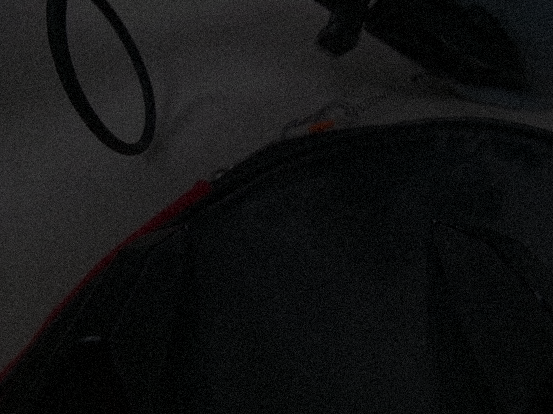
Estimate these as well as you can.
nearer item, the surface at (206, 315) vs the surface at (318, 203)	the surface at (206, 315)
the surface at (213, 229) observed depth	10.7 cm
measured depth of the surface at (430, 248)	10.4 cm
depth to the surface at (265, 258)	10.5 cm
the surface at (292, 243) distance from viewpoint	10.9 cm
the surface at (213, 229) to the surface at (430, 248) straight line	6.1 cm
